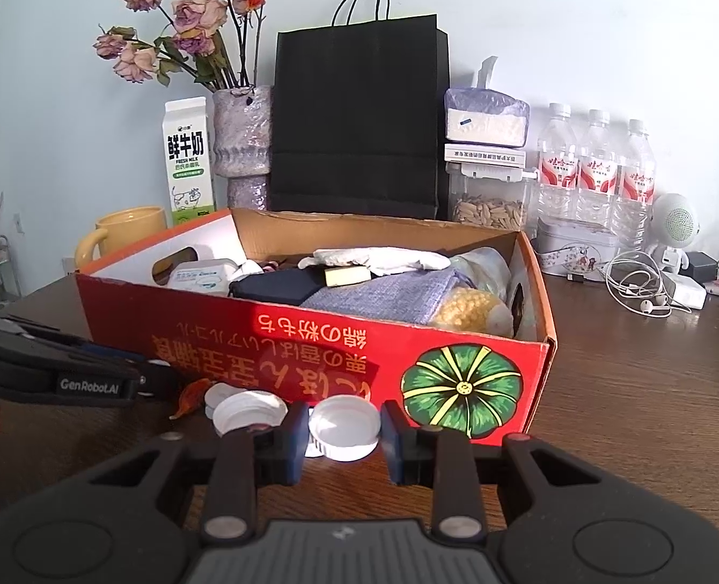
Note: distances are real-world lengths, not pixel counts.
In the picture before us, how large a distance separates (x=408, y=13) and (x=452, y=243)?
417mm

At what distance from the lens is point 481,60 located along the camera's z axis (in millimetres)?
512

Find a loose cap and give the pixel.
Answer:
(248, 412)

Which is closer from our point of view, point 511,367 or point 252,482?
point 252,482

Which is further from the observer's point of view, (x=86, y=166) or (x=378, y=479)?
(x=86, y=166)

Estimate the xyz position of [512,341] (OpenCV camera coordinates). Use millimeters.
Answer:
(67, 21, 166)

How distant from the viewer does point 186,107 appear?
55.6 cm

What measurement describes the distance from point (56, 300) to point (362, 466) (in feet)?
1.387

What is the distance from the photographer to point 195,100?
564 millimetres

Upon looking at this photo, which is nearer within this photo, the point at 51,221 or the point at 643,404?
the point at 643,404

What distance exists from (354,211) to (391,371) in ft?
1.307

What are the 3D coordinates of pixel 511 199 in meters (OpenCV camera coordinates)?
(0.192, -0.119, 0.472)

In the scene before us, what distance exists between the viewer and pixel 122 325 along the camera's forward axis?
0.816ft

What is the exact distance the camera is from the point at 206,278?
306 millimetres

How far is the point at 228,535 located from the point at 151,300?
0.211 meters

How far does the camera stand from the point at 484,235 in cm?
37.0

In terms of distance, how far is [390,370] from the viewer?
0.191m

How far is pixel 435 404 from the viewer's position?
19.2cm
